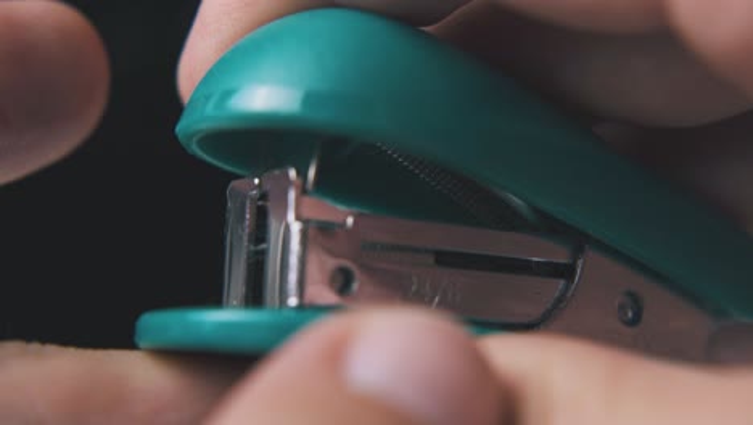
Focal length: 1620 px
the metal mechanism inside stapler at pixel (x=441, y=271) z distance from camera	16.9 cm.
